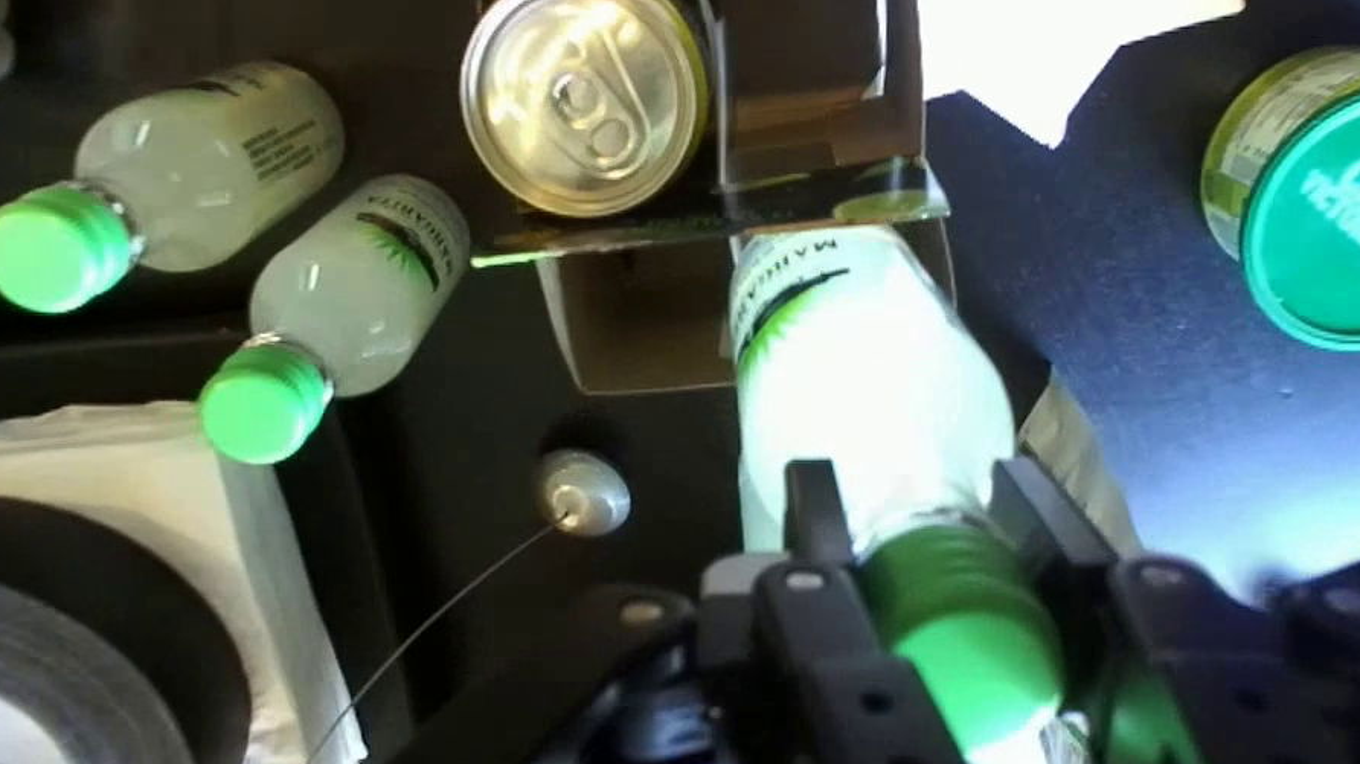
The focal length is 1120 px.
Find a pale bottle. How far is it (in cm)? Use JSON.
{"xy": [866, 372], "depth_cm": 19.4}
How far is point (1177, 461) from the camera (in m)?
0.472
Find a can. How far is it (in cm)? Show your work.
Pixel: (584, 87)
Opposite edges: (463, 111), (702, 71)
Apparent size = √((702 - 463)² + (111 - 71)²) = 242 px
Real size ≈ 5.7 cm
Depth = focal length × real size / apparent size = 1120 × 5.7 / 242 = 26.4 cm
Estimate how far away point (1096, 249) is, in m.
0.431
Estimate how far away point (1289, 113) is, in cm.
37.0
